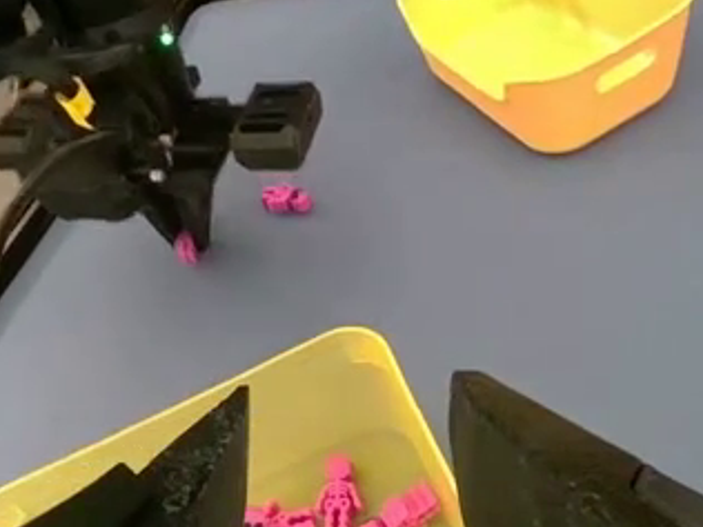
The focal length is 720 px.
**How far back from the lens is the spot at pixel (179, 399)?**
36.7 centimetres.

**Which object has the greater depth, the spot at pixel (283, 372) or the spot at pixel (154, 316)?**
The spot at pixel (154, 316).

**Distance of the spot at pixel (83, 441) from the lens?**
36.7 centimetres.

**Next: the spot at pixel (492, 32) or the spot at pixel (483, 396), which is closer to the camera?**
The spot at pixel (483, 396).

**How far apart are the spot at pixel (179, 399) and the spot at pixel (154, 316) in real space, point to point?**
6.5 centimetres.

